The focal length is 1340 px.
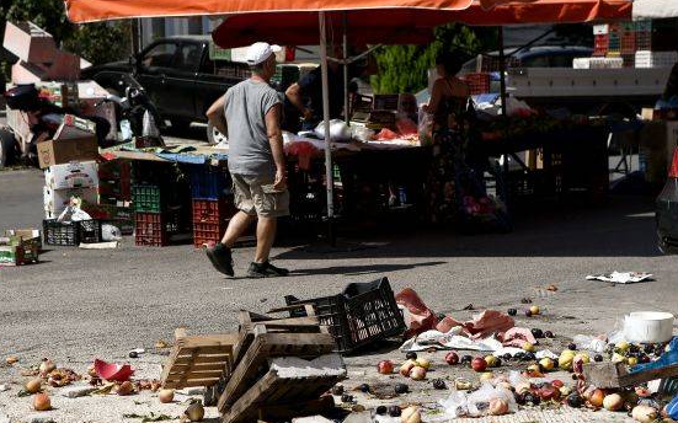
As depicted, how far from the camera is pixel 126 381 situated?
7.37 m

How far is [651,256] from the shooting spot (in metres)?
12.2

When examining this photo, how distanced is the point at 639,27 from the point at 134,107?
422 inches

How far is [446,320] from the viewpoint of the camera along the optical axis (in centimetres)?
861

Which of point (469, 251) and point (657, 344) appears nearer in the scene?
point (657, 344)

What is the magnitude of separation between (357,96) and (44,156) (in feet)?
14.0

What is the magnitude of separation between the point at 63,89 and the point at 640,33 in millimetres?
12198

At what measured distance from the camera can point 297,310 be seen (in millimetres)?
7801

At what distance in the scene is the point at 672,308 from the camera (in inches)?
383

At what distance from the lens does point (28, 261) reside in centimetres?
1254

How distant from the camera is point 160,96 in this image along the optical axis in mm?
24118

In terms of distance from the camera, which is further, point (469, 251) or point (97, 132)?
point (97, 132)

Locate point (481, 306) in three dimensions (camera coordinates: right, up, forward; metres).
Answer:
(1.06, -0.71, 9.91)

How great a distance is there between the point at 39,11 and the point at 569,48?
11.5 meters

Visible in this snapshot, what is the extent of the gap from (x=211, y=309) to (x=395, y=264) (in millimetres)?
2581

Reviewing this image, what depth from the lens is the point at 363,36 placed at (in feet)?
53.7

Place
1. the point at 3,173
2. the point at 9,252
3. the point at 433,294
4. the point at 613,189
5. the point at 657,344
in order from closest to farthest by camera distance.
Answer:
the point at 657,344 → the point at 433,294 → the point at 9,252 → the point at 613,189 → the point at 3,173

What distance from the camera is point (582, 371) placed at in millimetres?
7136

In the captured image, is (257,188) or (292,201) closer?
(257,188)

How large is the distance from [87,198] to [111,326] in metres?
5.42

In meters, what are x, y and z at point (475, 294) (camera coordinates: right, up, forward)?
(1.06, -0.65, 10.41)

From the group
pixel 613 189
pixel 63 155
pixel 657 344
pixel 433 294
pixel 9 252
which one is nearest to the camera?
pixel 657 344

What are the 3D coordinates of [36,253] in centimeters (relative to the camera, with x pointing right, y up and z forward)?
(-286, -40, 1265)
